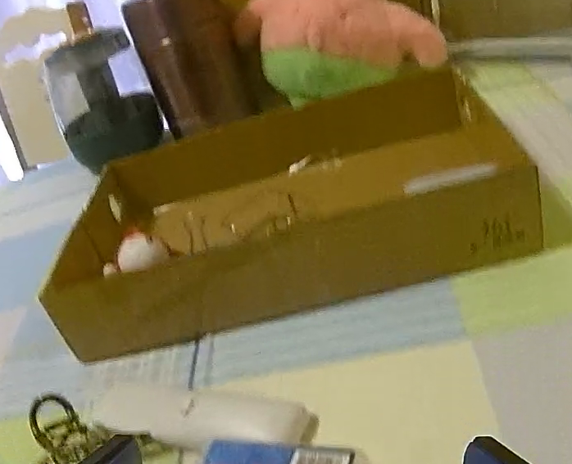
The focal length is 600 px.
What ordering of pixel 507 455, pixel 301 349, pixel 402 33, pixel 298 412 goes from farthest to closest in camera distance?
1. pixel 402 33
2. pixel 301 349
3. pixel 298 412
4. pixel 507 455

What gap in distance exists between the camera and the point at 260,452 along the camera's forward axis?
0.891ft

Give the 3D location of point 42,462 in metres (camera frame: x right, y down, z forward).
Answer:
(-0.154, 0.141, 0.343)

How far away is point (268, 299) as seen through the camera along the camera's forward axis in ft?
1.291

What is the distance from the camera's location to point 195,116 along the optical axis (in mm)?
689

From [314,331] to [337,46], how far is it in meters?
0.345

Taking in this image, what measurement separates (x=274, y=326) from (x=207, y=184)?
0.731 feet

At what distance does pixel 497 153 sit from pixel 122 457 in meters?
0.383

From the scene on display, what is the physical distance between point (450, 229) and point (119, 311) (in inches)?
8.67

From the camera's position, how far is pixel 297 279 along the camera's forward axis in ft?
1.263

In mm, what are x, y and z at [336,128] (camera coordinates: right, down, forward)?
(45, -95, 554)

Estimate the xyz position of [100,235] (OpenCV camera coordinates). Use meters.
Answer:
(-0.157, 0.001, 0.505)

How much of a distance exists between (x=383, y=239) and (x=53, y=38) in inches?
47.04

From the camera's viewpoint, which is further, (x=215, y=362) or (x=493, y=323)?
(x=215, y=362)

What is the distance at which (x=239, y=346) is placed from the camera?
390mm

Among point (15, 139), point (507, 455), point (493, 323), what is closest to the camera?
point (507, 455)

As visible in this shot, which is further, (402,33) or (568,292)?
(402,33)

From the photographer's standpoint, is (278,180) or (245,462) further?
(278,180)

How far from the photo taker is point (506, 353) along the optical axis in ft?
1.042

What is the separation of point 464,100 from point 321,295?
0.233m

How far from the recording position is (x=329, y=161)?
22.35 inches

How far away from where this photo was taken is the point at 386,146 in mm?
562

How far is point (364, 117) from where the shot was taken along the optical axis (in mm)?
549
